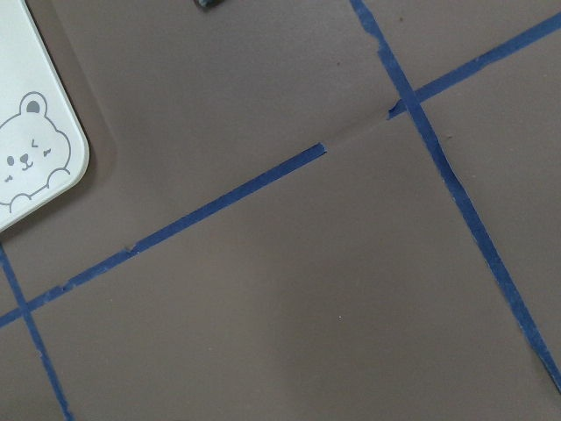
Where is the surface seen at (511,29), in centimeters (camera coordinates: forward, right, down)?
(28.4, 16.2, -12.6)

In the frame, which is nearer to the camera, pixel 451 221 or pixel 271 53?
pixel 451 221

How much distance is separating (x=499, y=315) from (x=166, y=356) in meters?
0.268

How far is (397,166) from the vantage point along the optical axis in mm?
304

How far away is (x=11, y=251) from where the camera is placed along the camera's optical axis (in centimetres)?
39.2

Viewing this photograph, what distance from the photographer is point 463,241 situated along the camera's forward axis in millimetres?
294

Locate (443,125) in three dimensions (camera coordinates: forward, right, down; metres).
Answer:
(0.296, 0.118, -0.061)

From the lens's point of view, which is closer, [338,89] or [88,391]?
[338,89]

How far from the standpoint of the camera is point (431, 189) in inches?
11.75

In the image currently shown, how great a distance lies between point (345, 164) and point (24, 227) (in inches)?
12.16

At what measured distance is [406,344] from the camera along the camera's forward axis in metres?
0.305

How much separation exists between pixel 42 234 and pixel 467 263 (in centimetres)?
37.2

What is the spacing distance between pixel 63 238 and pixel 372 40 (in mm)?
320

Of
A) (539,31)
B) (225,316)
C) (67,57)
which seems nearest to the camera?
(539,31)

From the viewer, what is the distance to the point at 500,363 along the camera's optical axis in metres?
0.289

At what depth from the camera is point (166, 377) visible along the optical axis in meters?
0.354

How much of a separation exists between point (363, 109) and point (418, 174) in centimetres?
6.4

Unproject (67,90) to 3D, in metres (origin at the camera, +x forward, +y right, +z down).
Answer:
(0.374, -0.198, -0.109)

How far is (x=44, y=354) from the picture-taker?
38.5 cm

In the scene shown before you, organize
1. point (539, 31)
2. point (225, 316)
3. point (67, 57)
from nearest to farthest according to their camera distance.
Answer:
point (539, 31) → point (225, 316) → point (67, 57)

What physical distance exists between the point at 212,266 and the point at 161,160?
102 mm

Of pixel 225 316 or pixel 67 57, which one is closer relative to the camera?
pixel 225 316

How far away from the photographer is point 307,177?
321 millimetres
